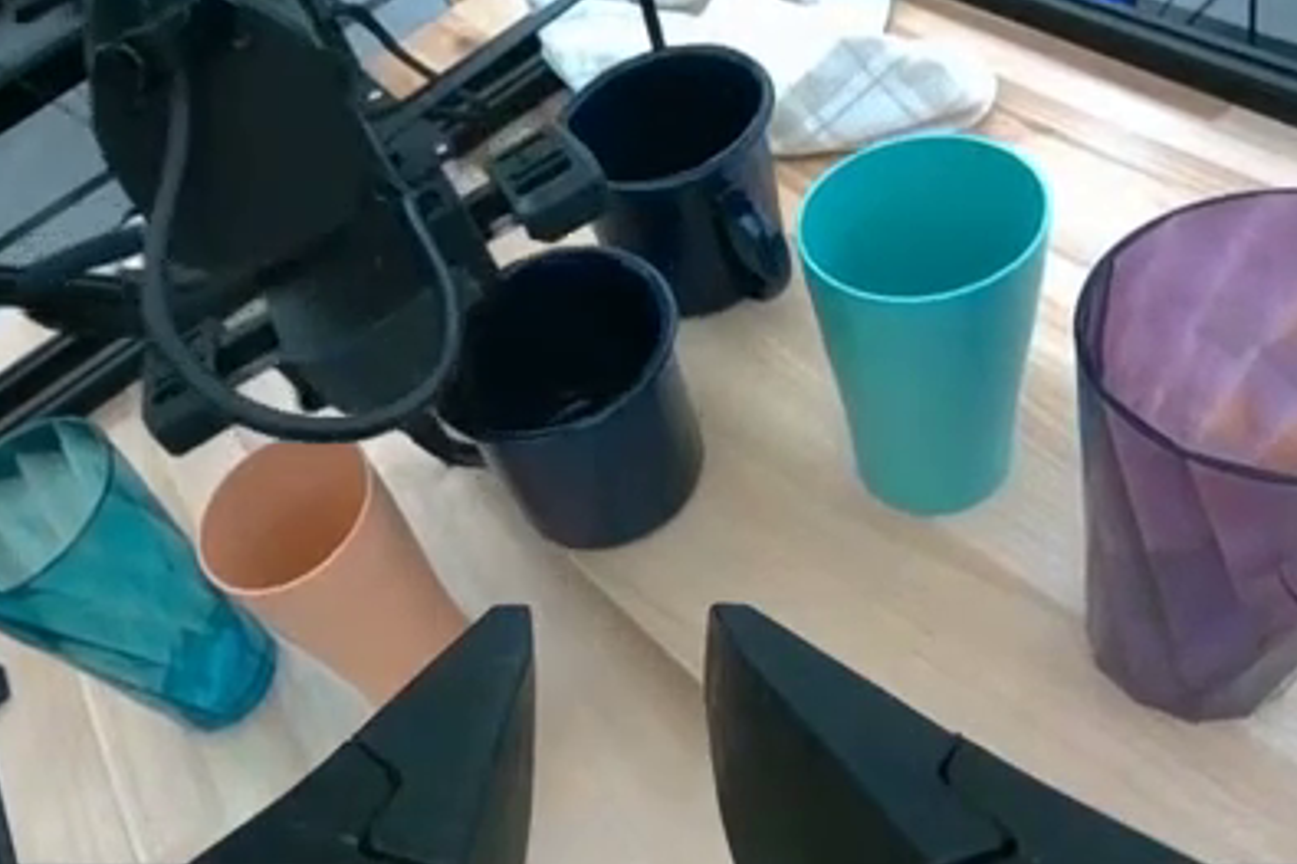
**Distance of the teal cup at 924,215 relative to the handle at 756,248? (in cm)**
10.2 cm

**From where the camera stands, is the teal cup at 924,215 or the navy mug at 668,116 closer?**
the teal cup

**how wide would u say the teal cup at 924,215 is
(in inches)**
2.6 in

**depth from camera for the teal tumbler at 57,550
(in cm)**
44.0 cm

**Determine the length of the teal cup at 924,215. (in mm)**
143 mm

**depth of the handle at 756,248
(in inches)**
18.4 in

